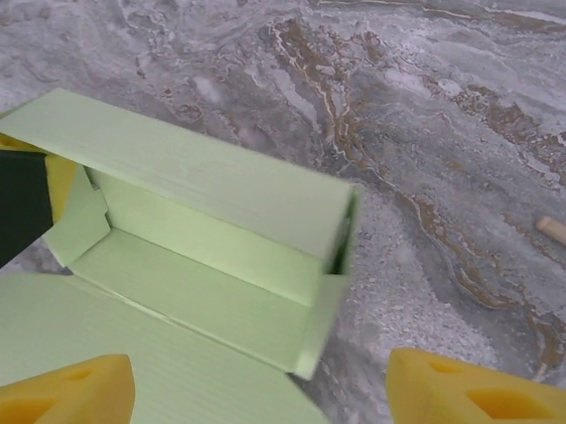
Turned upside down, would this picture show the thin tan stick at 556,231 on the gripper's right? no
If the thin tan stick at 556,231 were knocked straight sideways toward the farther of the photo's left and right edges, which edge would it head for, right or left? left
